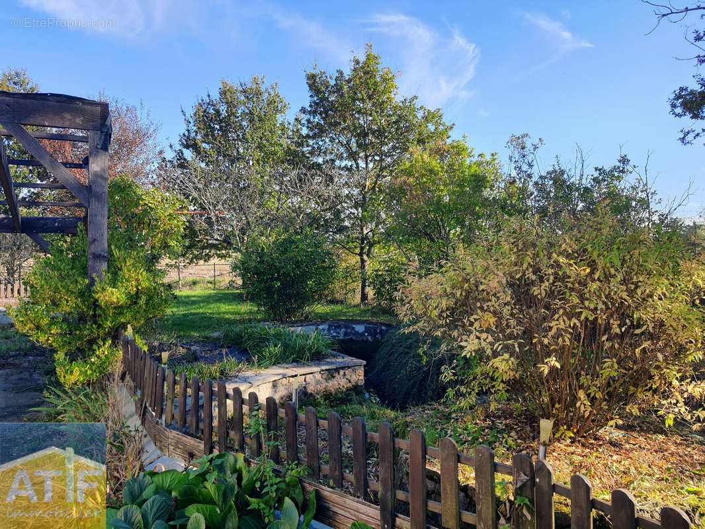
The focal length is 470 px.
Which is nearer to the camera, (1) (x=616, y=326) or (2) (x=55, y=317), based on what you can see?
(1) (x=616, y=326)

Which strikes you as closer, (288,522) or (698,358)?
(288,522)

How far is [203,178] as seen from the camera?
1499cm

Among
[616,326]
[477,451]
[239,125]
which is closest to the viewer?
[477,451]

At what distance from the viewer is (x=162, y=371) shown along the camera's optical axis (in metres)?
4.02

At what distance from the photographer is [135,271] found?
5.96 m

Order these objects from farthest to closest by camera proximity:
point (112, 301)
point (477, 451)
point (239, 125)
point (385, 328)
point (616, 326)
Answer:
1. point (239, 125)
2. point (385, 328)
3. point (112, 301)
4. point (616, 326)
5. point (477, 451)

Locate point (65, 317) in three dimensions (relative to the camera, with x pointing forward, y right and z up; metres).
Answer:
(6.05, -3.71, -0.68)

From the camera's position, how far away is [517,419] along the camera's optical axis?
3924 mm

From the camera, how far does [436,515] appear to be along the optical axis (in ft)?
9.50

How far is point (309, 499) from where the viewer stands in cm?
266

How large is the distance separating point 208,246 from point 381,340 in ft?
33.4

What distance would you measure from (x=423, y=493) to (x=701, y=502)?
5.28 feet

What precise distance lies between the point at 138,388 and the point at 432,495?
10.7 ft

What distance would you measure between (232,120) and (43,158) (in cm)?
1338

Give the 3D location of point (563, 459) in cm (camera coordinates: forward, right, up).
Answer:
(319, 144, -133)

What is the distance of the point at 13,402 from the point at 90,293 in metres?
1.54

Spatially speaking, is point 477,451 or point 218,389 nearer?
point 477,451

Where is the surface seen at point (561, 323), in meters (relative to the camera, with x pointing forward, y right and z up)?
(3.01, 1.35, -0.38)

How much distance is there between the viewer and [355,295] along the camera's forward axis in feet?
49.8

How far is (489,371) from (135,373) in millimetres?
3607

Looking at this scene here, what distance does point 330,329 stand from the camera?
325 inches

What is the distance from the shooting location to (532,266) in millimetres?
3264
